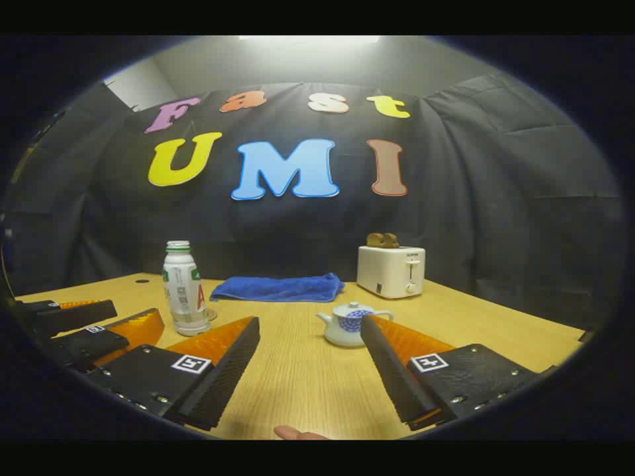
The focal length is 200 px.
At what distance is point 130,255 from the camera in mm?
534

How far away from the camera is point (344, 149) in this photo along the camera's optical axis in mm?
685

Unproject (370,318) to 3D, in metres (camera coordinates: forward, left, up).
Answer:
(0.139, -0.042, -0.069)

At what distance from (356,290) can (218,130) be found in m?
0.905

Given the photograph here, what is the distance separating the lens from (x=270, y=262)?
2.263 feet

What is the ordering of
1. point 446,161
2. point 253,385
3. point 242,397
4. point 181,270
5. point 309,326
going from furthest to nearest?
point 446,161, point 309,326, point 181,270, point 253,385, point 242,397

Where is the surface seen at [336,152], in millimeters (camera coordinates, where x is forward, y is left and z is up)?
(683, -78, 366)

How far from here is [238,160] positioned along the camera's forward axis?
66.2 cm

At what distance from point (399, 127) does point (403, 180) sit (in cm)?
32.0

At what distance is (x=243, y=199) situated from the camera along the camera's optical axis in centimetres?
66.9

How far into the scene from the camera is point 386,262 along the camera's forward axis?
51.0 cm

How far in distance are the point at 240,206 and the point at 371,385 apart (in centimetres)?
69.3

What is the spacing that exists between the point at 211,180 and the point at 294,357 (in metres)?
0.718

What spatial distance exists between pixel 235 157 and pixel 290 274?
1.806 feet

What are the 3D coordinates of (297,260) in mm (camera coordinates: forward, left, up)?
(696, 70, -87)

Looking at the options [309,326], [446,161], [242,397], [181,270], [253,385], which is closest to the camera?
[242,397]

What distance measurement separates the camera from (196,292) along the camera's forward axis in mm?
263

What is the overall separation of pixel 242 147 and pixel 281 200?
0.299 meters

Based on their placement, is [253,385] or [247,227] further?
[247,227]

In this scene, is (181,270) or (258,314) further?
(258,314)

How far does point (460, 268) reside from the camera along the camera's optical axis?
22.29 inches

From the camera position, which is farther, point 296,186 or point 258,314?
point 296,186

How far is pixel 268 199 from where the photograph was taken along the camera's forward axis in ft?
2.216
